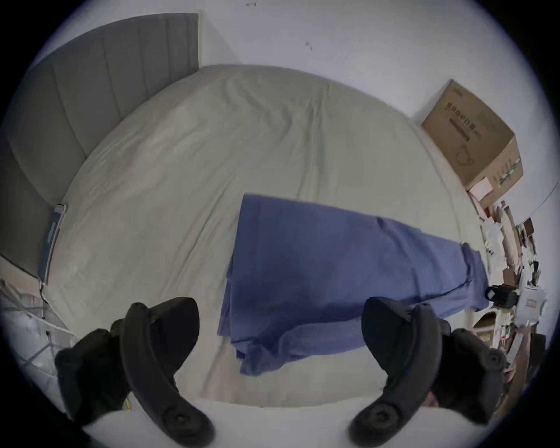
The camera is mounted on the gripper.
Which is farther from the spot the photo was taken from, the surface at (151, 220) or the surface at (306, 191)?
the surface at (306, 191)

How long would a straight line from the surface at (151, 220) to the surface at (280, 92) be, in cm?
48.0 cm

Say which is nearer to the lens: the surface at (302, 200) or the surface at (171, 257).
the surface at (171, 257)

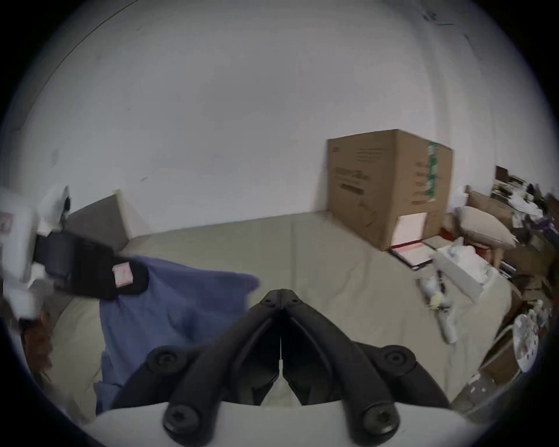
Which is farther from the spot the photo was taken from, the large cardboard box located at (387, 187) or the surface at (393, 317)?
the large cardboard box located at (387, 187)

How long would a straight line from the shirt located at (181, 296) to the large cardboard box located at (387, 187) be, in cm?
83.7 cm

Say which is nearer to the lens: the shirt located at (181, 296) or the surface at (264, 311).
the surface at (264, 311)

